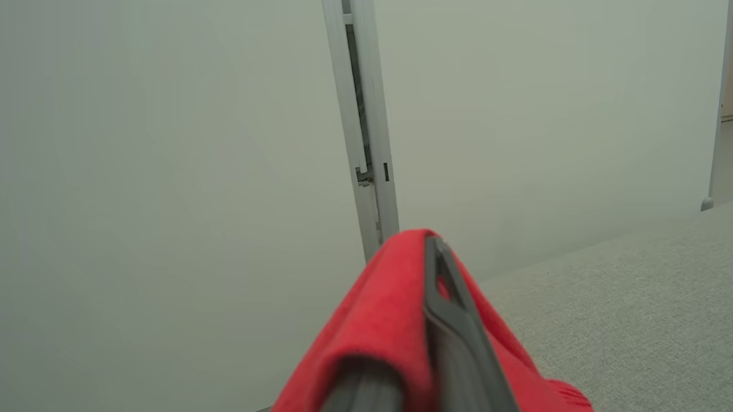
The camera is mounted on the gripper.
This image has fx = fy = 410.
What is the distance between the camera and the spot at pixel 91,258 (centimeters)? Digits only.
65.2
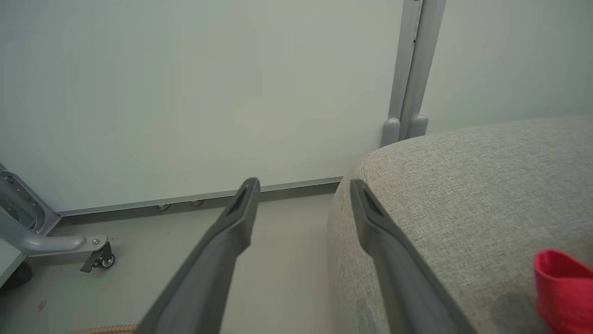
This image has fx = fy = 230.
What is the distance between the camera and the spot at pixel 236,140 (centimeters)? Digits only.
52.8
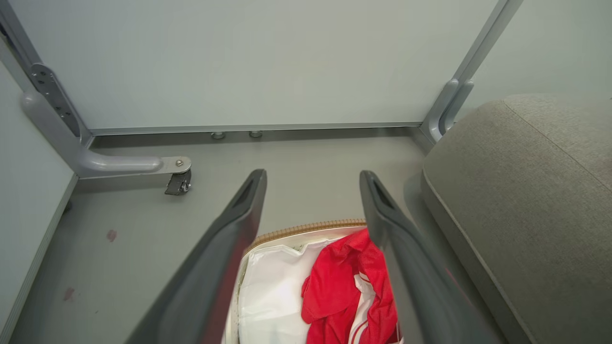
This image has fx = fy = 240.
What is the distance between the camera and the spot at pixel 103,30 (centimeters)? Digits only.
38.6
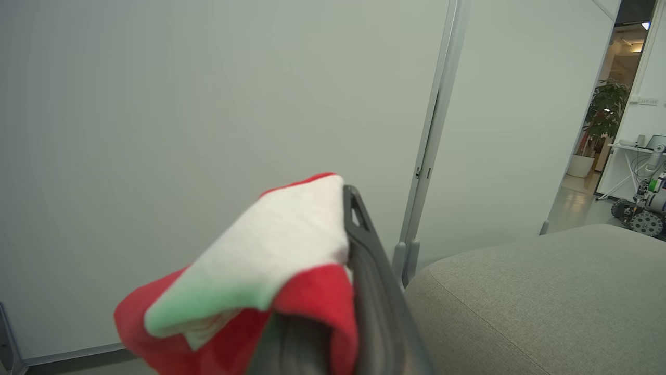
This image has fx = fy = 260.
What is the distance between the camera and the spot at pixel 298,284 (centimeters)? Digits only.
6.1
